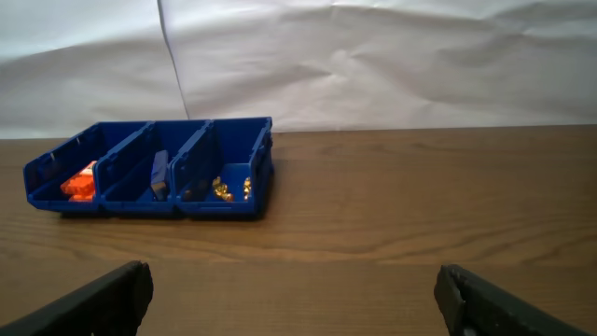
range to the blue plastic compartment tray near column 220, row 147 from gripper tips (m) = 0.422
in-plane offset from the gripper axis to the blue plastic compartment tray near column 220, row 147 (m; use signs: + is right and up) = -0.131, -0.129
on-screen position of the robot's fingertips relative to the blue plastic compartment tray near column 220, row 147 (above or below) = below
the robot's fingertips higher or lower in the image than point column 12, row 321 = higher
